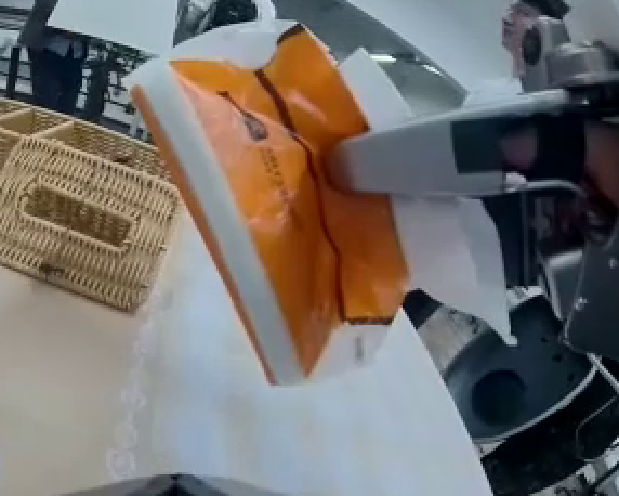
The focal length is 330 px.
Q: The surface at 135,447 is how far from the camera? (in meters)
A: Its depth is about 0.160 meters.
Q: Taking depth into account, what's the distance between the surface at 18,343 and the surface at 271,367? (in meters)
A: roughly 0.183 meters
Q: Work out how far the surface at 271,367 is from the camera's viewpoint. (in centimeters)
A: I'd say 15.1 centimeters.
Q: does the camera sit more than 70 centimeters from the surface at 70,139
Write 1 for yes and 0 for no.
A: 0
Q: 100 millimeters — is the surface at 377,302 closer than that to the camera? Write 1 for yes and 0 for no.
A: 0
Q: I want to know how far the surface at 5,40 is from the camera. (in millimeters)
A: Maybe 1735 millimeters.
